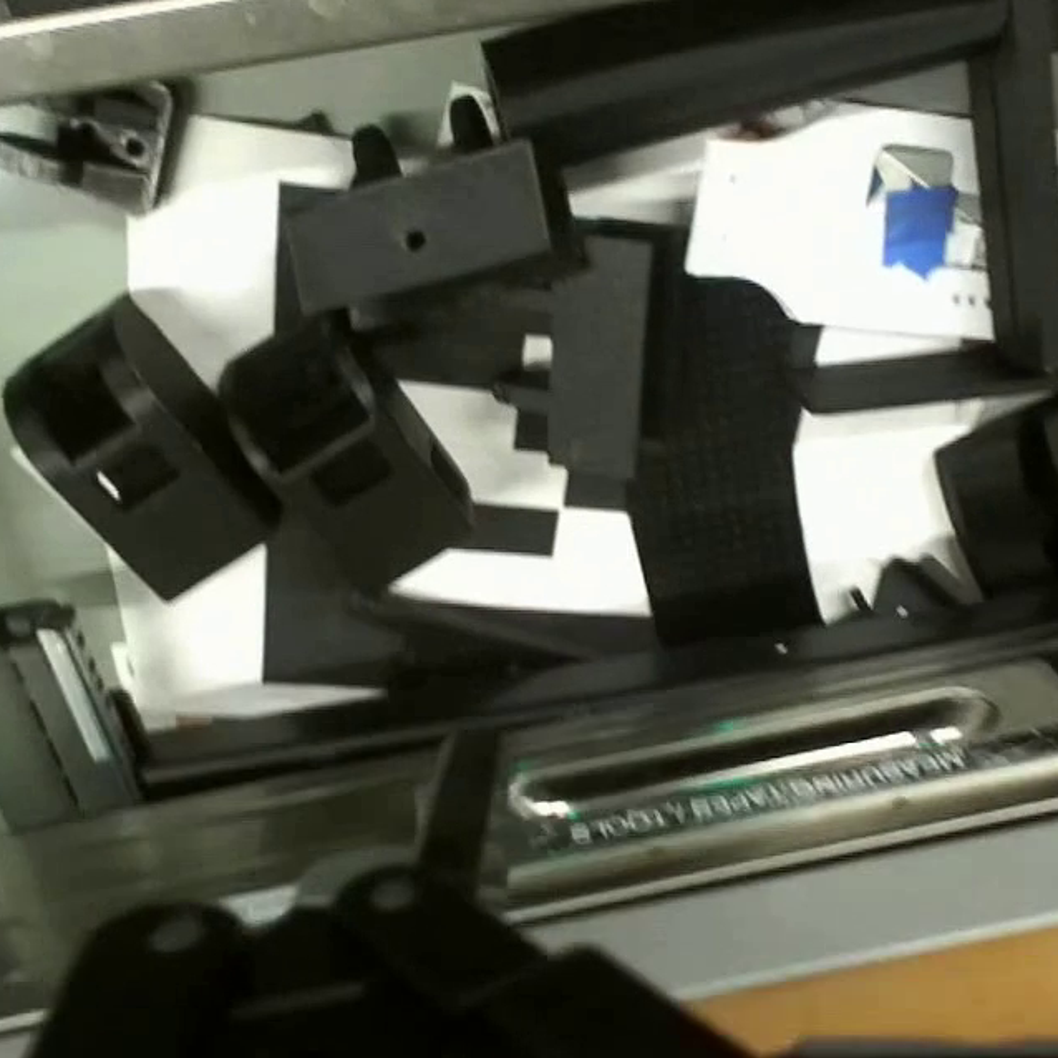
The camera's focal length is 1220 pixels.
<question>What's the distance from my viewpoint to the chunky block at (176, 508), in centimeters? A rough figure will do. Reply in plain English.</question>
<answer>From the viewpoint of this photo, the chunky block at (176, 508) is 38 cm away.</answer>
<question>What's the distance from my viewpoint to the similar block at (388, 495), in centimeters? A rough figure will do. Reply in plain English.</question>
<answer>From the viewpoint of this photo, the similar block at (388, 495) is 39 cm away.</answer>
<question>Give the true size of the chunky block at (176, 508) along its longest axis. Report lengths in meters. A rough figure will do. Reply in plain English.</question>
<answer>The physical length of the chunky block at (176, 508) comes to roughly 0.09 m.</answer>
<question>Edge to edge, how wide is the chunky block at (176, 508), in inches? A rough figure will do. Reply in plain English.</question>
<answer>The width of the chunky block at (176, 508) is 2 in.</answer>
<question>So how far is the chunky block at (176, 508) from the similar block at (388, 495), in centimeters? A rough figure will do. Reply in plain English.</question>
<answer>The chunky block at (176, 508) and the similar block at (388, 495) are 7 cm apart.</answer>
